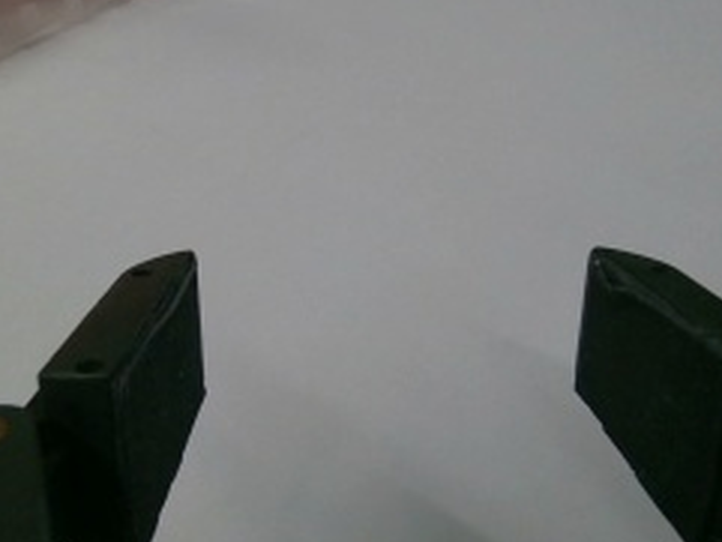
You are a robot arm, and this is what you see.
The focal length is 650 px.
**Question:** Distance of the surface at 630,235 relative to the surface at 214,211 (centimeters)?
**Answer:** About 13 centimeters.

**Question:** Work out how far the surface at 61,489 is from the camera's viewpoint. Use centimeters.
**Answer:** About 7 centimeters.

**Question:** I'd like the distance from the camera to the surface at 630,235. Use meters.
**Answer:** About 0.19 meters.

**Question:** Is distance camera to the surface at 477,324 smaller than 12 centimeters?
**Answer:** No.

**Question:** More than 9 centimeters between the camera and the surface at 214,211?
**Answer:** Yes.

